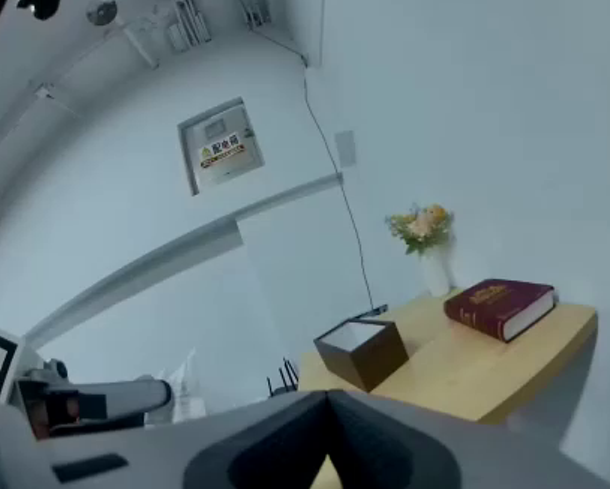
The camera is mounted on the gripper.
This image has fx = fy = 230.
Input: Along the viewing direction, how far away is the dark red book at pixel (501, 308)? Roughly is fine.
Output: 0.3m
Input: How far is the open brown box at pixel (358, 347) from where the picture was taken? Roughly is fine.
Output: 0.4m
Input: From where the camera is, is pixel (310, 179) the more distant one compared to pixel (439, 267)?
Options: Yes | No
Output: Yes
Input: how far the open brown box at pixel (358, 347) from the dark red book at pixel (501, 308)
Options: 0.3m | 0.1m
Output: 0.3m
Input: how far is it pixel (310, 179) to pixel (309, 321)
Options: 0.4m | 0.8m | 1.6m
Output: 0.8m
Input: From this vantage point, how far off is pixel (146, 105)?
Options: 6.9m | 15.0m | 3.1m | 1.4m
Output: 1.4m
